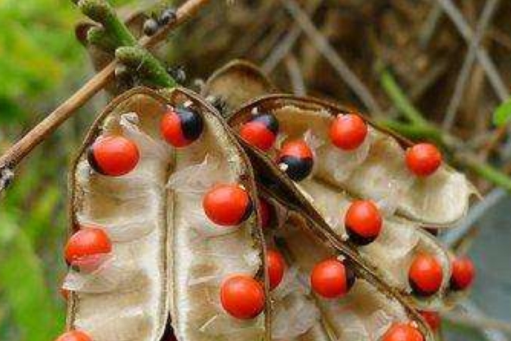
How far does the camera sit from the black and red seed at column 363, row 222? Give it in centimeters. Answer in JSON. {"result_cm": 21.2}
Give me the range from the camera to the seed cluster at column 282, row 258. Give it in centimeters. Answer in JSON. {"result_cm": 21.2}
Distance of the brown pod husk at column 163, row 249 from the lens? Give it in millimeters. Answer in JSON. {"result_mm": 209}
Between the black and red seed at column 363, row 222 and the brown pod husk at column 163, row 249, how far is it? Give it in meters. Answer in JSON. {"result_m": 0.028}
